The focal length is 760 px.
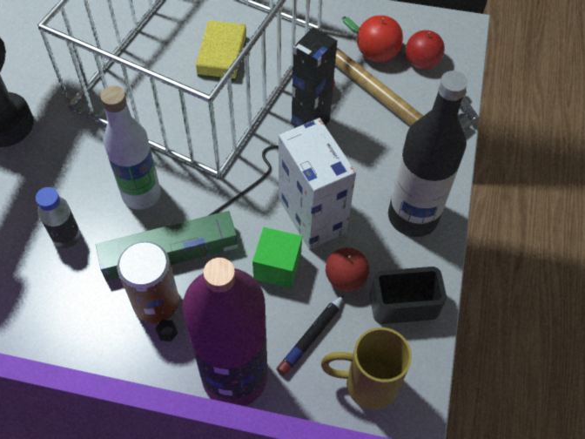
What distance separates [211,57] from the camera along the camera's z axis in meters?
1.247

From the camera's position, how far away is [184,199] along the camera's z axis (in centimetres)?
114.7

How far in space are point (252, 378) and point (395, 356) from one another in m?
0.189

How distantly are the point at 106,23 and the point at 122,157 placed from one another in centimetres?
41.3

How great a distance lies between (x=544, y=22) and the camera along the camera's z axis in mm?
2406

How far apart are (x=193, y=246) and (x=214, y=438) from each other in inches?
16.67

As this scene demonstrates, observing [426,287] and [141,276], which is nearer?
[141,276]

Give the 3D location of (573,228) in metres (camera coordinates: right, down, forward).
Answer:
(0.736, 0.024, 2.037)

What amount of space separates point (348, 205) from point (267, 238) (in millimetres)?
120

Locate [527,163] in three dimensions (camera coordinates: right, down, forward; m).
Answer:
(0.647, -0.155, 2.139)

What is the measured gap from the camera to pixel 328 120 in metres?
1.219

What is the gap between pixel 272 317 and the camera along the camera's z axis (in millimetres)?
1053

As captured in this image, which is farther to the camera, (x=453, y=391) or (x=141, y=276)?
(x=453, y=391)

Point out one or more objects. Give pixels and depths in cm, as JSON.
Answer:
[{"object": "bin", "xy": [405, 292], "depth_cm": 107.3}, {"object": "marker", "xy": [309, 337], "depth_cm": 102.2}, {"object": "bottle", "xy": [228, 332], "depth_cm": 78.1}]

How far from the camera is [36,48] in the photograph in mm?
1293

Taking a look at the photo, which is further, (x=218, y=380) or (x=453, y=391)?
(x=453, y=391)

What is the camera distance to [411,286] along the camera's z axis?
1.072m

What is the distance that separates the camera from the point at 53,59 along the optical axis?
3.683 feet
